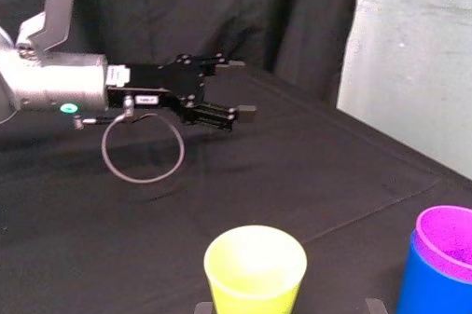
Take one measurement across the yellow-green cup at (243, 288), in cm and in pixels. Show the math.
True size ≈ 5.6 cm
Endpoints: (207, 276), (292, 305)
Apparent size = sqrt((292 - 207)^2 + (305 - 276)^2) = 90 px
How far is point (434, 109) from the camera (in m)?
0.793
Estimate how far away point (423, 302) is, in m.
0.253
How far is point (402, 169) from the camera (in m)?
0.497
